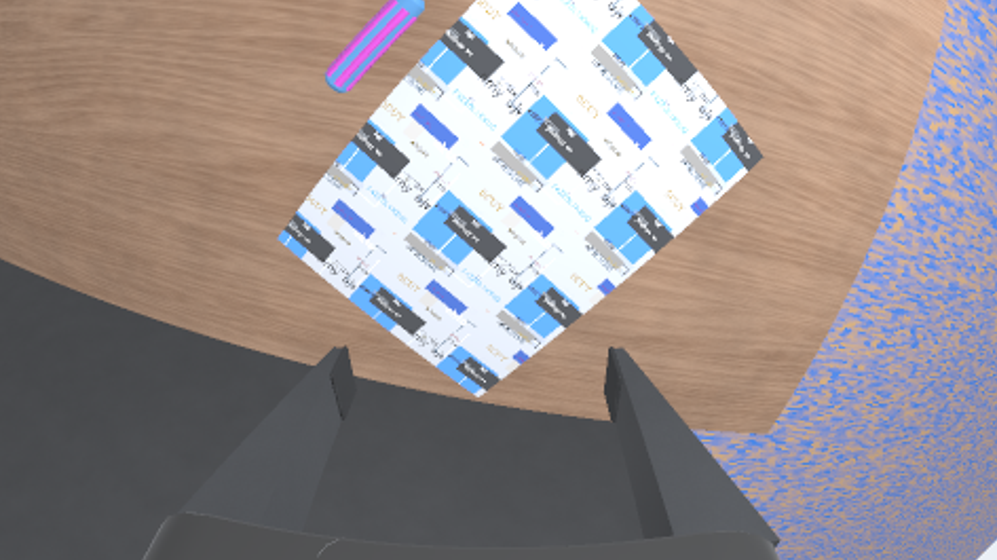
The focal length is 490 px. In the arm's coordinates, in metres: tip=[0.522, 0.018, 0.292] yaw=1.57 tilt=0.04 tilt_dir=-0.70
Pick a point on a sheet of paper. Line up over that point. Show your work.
Sheet of paper: pixel (520, 170)
Going straight down, the gripper lands at: (501, 184)
Error right in the picture ~ 0.012 m
Error up in the picture ~ 0.010 m
Picture right, in the arm's axes = (cos(yaw), sin(yaw)) = (cos(1.57), sin(1.57)) = (0.001, 1.000)
Picture up, in the arm's axes = (-sin(yaw), cos(yaw)) = (-1.000, 0.001)
Move = error right * picture right + error up * picture up = 0.012 * (0.001, 1.000) + 0.010 * (-1.000, 0.001) = (-0.010, 0.012) m
Goal = tip + move = (0.522, 0.018) + (-0.010, 0.012) = (0.512, 0.030) m
Length of the move = sqrt((-0.010)**2 + 0.012**2) = 0.016 m
Already lined up (within 0.02 m)? 0.016 < 0.02, so yes
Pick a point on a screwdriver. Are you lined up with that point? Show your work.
Screwdriver: pixel (379, 34)
Going straight down, the gripper lands at: (501, 184)
Error right in the picture ~ -0.072 m
Error up in the picture ~ 0.102 m
Picture right, in the arm's axes = (cos(yaw), sin(yaw)) = (cos(1.57), sin(1.57)) = (0.001, 1.000)
Picture up, in the arm's axes = (-sin(yaw), cos(yaw)) = (-1.000, 0.001)
Move = error right * picture right + error up * picture up = -0.072 * (0.001, 1.000) + 0.102 * (-1.000, 0.001) = (-0.102, -0.072) m
Goal = tip + move = (0.522, 0.018) + (-0.102, -0.072) = (0.420, -0.054) m
Length of the move = sqrt((-0.102)**2 + (-0.072)**2) = 0.125 m
Lined up (within 0.02 m)? 0.125 >= 0.02, so no
